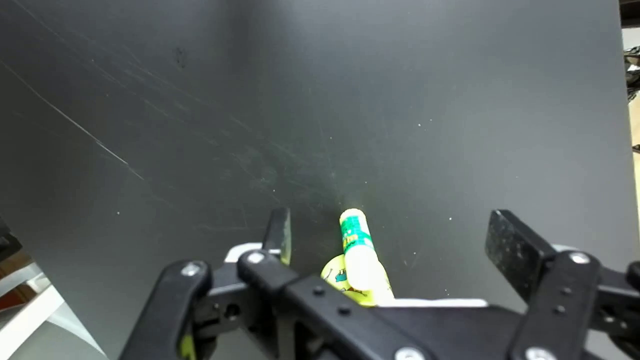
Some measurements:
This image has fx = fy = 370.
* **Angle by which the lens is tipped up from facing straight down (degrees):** 20
